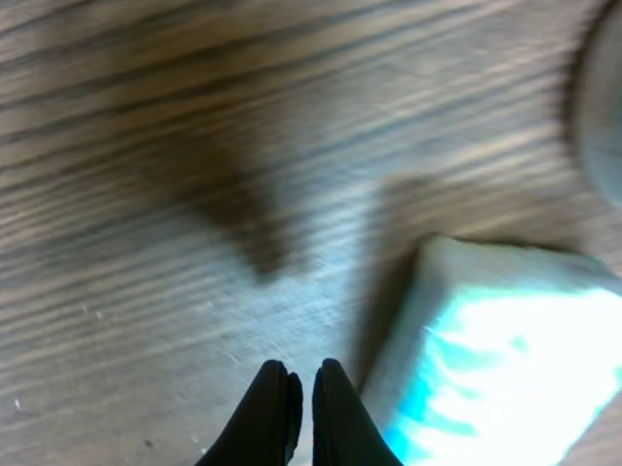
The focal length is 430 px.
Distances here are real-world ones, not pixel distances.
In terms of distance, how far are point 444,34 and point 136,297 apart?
94 mm

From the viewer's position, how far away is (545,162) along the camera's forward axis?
0.343 ft

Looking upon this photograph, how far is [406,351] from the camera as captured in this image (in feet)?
0.344

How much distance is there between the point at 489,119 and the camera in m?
0.098

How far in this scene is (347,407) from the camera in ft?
0.233

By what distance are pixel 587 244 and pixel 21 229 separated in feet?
0.473

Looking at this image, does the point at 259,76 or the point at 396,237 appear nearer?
the point at 259,76

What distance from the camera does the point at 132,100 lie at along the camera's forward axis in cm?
8.5

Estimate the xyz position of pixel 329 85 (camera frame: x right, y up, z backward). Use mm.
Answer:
(4, 31, -89)

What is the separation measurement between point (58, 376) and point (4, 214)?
5.2cm

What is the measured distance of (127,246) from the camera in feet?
0.331

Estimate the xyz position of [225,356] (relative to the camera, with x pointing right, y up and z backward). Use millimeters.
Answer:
(-25, -36, -121)

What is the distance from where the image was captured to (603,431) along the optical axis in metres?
0.162

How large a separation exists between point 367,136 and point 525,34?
3.8 centimetres

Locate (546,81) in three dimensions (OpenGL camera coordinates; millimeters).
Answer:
(51, 33, -95)

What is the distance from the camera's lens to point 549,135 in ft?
0.332

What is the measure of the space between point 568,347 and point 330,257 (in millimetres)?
58

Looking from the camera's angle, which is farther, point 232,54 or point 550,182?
point 550,182

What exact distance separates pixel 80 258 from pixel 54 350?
0.032 meters

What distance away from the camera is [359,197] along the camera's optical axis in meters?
0.102
